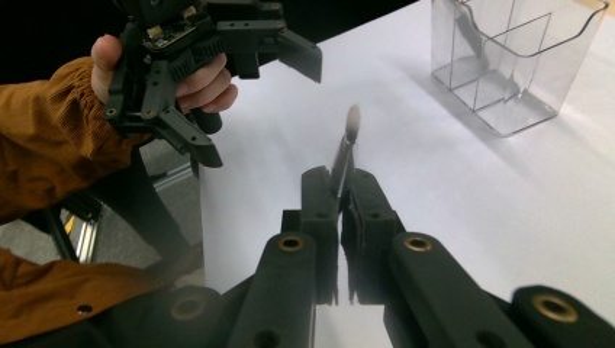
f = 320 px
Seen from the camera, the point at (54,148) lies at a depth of 336mm.
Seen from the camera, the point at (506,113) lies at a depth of 268mm.
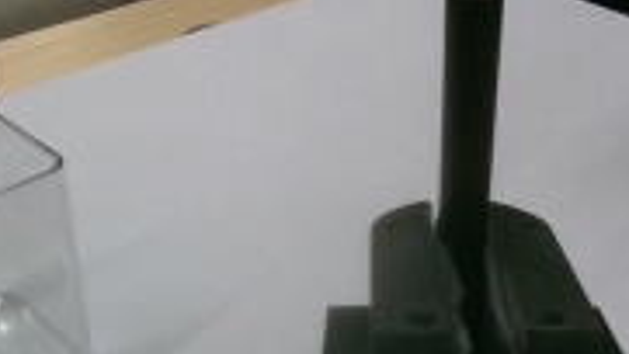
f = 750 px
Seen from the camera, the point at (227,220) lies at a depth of 345mm.
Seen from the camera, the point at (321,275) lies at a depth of 318mm.
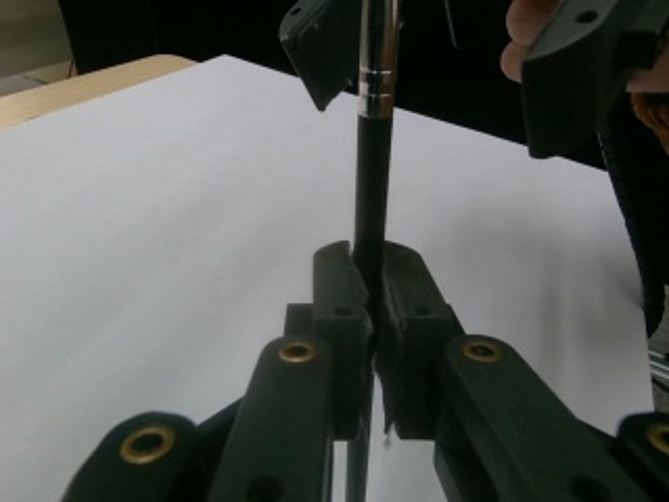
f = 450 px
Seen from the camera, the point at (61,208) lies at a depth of 293mm.
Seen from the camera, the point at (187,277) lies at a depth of 264mm.
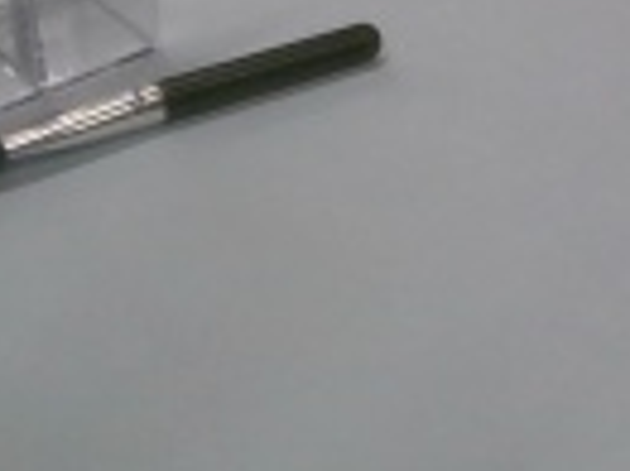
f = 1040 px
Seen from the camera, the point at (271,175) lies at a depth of 277mm.
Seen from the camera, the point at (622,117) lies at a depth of 299mm.
